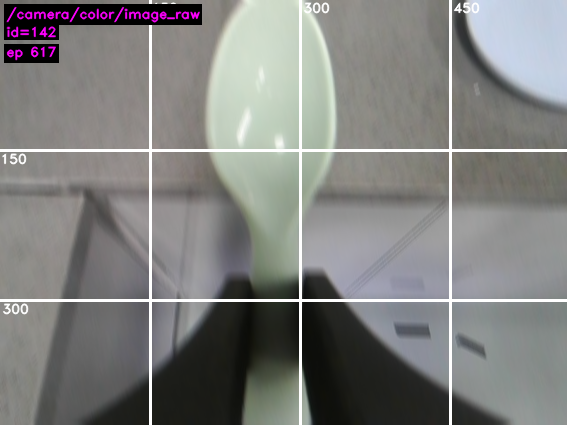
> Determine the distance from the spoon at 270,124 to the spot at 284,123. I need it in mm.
4 mm
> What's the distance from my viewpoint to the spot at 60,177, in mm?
421 mm
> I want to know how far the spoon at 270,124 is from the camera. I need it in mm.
135 mm
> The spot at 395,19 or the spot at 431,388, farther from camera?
The spot at 395,19
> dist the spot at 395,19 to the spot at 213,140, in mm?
465 mm
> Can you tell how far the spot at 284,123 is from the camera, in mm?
136 mm
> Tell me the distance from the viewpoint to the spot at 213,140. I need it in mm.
130 mm
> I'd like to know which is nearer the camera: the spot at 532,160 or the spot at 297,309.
The spot at 297,309
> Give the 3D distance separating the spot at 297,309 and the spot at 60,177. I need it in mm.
374 mm
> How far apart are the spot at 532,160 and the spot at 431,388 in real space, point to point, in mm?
460 mm
